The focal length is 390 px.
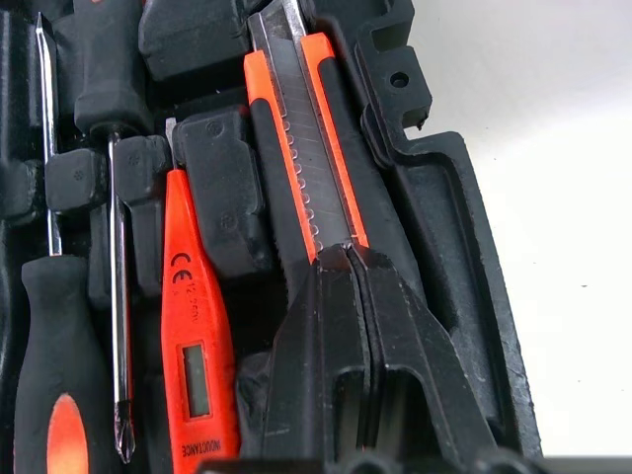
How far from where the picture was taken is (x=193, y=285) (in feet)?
0.34

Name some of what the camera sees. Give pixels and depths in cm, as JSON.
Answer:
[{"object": "black tool case", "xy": [464, 227], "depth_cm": 9.4}, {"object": "utility knife", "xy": [307, 148], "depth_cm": 10.9}]

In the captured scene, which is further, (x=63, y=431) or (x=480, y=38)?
(x=480, y=38)

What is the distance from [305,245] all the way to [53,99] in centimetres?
10.4

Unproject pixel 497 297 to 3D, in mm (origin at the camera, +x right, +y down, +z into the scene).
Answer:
(41, 14, 87)

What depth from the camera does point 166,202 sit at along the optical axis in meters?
0.11

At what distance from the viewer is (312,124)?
0.363 ft

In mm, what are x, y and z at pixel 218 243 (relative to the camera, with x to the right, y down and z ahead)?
(-26, 2, 105)

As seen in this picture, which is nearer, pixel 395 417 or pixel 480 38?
pixel 395 417

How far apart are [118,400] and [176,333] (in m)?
0.02

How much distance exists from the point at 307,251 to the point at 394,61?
0.182ft

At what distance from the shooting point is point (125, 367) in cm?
10.3

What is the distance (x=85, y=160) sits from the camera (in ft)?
0.38

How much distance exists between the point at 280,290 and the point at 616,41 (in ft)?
0.43

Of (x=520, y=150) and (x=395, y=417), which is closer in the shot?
(x=395, y=417)

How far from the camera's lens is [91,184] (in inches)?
4.48

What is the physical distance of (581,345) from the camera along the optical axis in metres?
0.10

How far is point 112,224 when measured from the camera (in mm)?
112
